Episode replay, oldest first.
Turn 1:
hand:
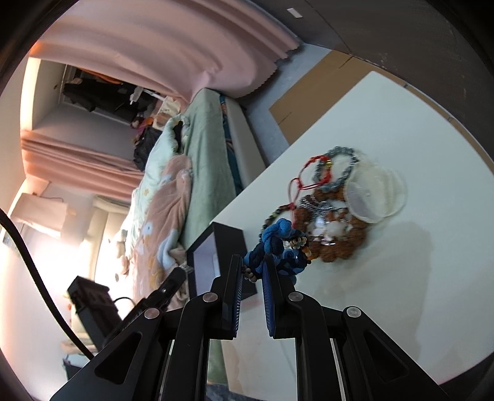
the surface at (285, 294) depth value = 80 millimeters.
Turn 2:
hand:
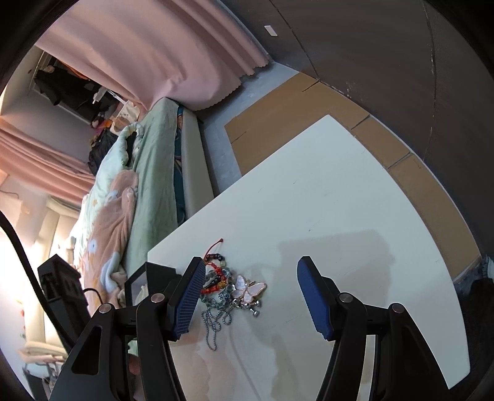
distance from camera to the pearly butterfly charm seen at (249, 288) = 209 millimeters.
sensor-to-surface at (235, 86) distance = 1262 millimeters.
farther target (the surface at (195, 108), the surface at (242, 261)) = The surface at (195, 108).
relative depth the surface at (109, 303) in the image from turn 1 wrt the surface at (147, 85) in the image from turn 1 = -895 millimeters.
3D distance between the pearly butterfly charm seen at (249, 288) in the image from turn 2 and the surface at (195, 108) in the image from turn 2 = 1466 millimeters.
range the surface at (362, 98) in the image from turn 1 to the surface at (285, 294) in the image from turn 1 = 256 millimeters.
